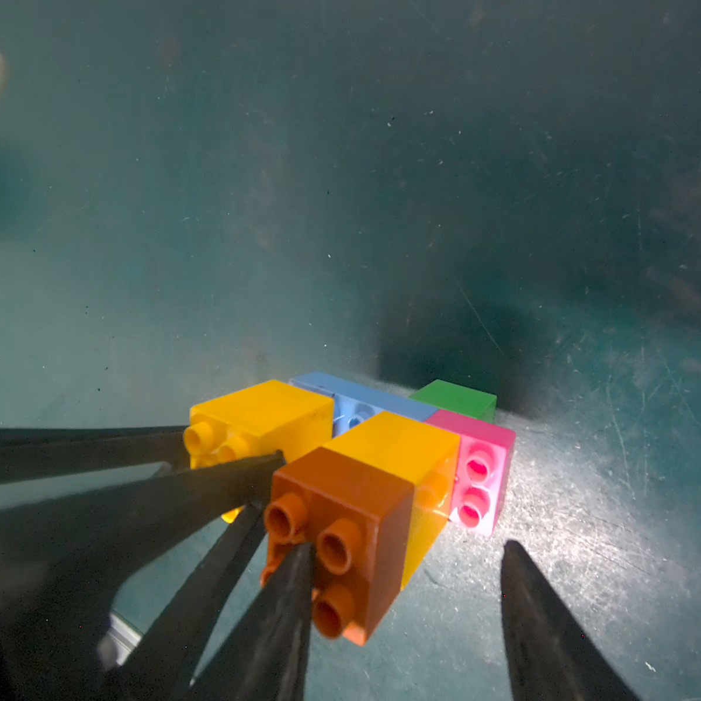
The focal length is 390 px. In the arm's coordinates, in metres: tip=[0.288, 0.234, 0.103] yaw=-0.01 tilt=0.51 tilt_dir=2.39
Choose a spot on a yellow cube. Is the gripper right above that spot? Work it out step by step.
Yellow cube: at (409, 448)
Where the gripper would land: (397, 569)
Error right in the image ~ -0.004 m
Error up in the image ~ 0.021 m
Image right, in the arm's axes = (cos(yaw), sin(yaw)) = (cos(-0.01), sin(-0.01)) = (1.000, -0.010)
Image up, in the arm's axes = (-sin(yaw), cos(yaw)) = (0.010, 1.000)
Move = error right * image right + error up * image up = -0.004 * (1.000, -0.010) + 0.021 * (0.010, 1.000) = (-0.004, 0.021) m
Goal = tip + move = (0.288, 0.234) + (-0.004, 0.021) = (0.284, 0.255) m
Distance to move = sqrt((-0.004)**2 + 0.021**2) = 0.021 m
Lined up (within 0.02 m)? 0.021 >= 0.02, so no
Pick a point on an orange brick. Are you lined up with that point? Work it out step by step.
Orange brick: at (339, 505)
Where the gripper would land: (397, 569)
Error right in the image ~ -0.009 m
Error up in the image ~ 0.019 m
Image right, in the arm's axes = (cos(yaw), sin(yaw)) = (cos(-0.01), sin(-0.01)) = (1.000, -0.010)
Image up, in the arm's axes = (-sin(yaw), cos(yaw)) = (0.010, 1.000)
Move = error right * image right + error up * image up = -0.009 * (1.000, -0.010) + 0.019 * (0.010, 1.000) = (-0.009, 0.019) m
Goal = tip + move = (0.288, 0.234) + (-0.009, 0.019) = (0.279, 0.253) m
Distance to move = sqrt((-0.009)**2 + 0.019**2) = 0.021 m
Lined up (within 0.02 m)? 0.021 >= 0.02, so no
